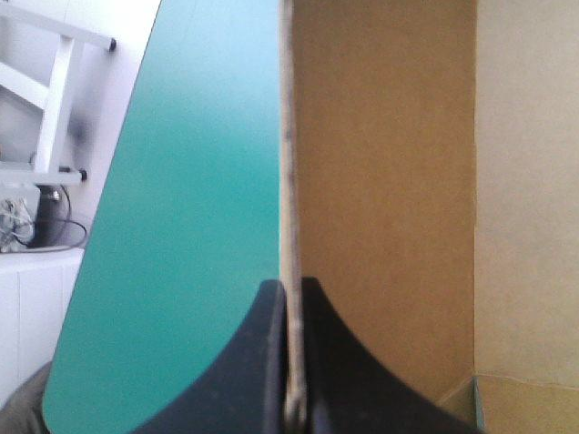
From the viewpoint of this photo, the surface at <126, 51> is sixty-five inches away.
Between the surface at <126, 51> and the surface at <141, 398>, the distance is fifty-seven inches.
The estimated distance from the surface at <120, 252> to the surface at <18, 256> is forty-eight inches.
Comparing how far the surface at <18, 256> and the surface at <120, 252> are from the camera, the farther is the surface at <18, 256>.
In the real scene, the surface at <139, 267> and the surface at <110, 299> are separated by three inches, point to point.
From the camera's viewpoint, the closer of the surface at <203, 102> and the surface at <141, 398> is the surface at <203, 102>.
The estimated depth of the surface at <139, 267> from the camera is twenty inches.
In camera coordinates, the surface at <110, 299> has a depth of twenty-two inches.
